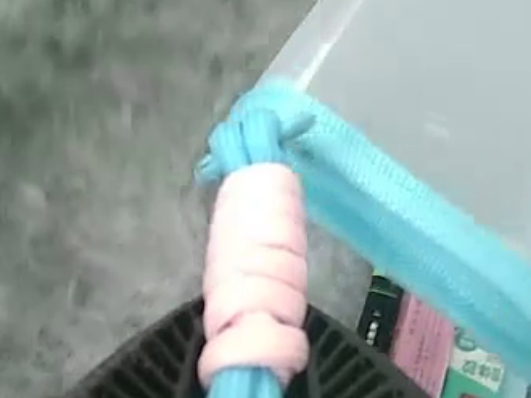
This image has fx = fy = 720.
**Which is the more faraway one, the pink knot or the pink label near (425, 335)?**
the pink label

**Can I get the width of the pink knot?**
1.7 cm

